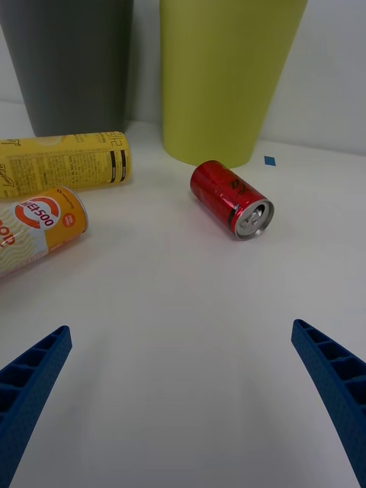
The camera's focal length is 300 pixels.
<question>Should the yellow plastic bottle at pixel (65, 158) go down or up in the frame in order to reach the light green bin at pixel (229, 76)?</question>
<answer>up</answer>
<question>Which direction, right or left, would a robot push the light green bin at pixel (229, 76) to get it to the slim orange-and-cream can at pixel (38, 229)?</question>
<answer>left</answer>
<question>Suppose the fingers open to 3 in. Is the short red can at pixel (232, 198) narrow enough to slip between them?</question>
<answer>yes</answer>
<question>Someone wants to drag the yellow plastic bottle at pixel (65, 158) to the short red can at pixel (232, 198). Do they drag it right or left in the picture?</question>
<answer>right</answer>
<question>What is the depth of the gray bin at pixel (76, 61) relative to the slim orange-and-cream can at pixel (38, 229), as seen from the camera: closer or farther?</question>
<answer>farther</answer>
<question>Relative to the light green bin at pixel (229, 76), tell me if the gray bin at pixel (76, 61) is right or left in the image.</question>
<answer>left</answer>
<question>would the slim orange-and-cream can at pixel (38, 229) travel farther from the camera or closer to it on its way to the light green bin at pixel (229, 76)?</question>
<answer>farther</answer>
